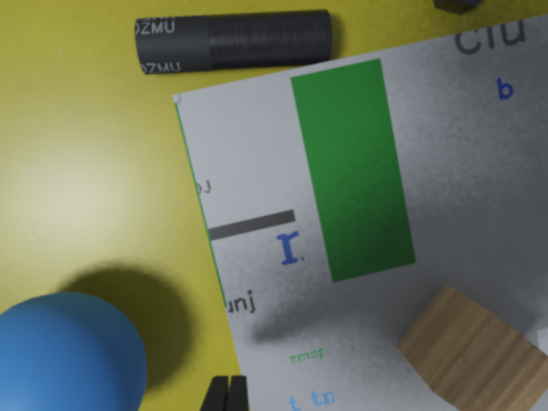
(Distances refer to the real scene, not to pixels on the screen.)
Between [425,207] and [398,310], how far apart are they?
0.131ft

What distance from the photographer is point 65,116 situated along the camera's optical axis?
0.148 m

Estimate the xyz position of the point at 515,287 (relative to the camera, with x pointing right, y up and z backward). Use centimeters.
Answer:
(9.3, -3.1, -15.7)

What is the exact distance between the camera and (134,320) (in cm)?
16.1

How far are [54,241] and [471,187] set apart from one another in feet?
0.519

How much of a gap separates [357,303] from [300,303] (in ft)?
0.070

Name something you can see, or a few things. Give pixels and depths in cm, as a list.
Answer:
- battery [232,41]: 13.2 cm
- cube [477,361]: 12.5 cm
- book [389,220]: 14.9 cm
- ball [54,368]: 11.0 cm

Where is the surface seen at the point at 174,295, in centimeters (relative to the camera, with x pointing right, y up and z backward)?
(-4.0, -3.6, -16.1)

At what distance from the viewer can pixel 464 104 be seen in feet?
0.476

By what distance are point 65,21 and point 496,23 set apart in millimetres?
162

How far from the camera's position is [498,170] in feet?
0.491

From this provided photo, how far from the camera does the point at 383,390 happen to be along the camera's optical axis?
15.8 centimetres

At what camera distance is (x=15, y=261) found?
15.4 centimetres

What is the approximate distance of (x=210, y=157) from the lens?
14.0 cm

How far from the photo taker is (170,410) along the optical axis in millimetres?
167
